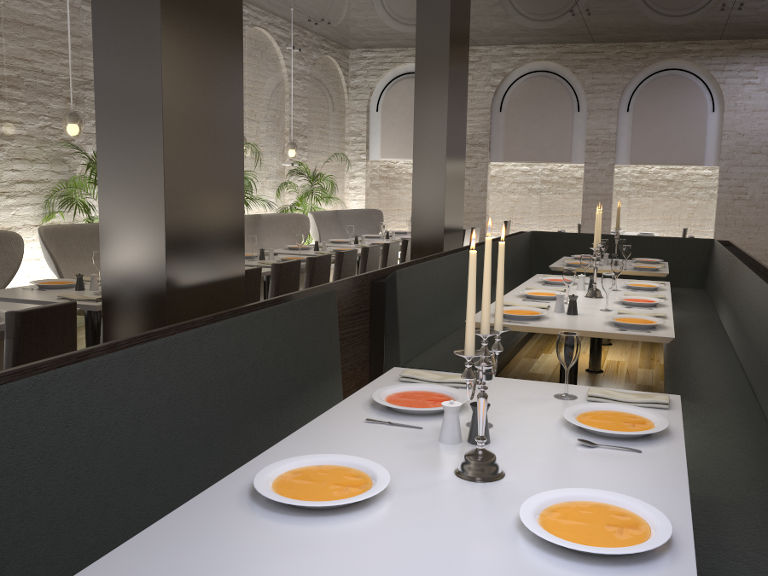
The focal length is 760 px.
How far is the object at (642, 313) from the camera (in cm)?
448.0
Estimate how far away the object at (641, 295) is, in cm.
526.3
